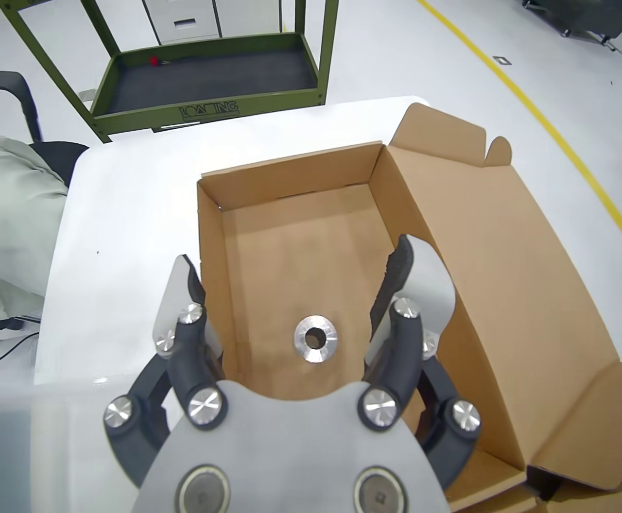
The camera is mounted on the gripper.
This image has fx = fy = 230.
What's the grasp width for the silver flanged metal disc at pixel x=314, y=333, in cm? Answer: ~3.8 cm
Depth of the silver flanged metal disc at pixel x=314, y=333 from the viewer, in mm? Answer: ~203 mm
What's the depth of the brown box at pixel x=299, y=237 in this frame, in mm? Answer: ~289 mm
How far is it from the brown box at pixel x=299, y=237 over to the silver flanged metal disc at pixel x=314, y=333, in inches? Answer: ~4.9 in
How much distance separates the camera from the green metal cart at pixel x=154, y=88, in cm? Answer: ~70.4 cm
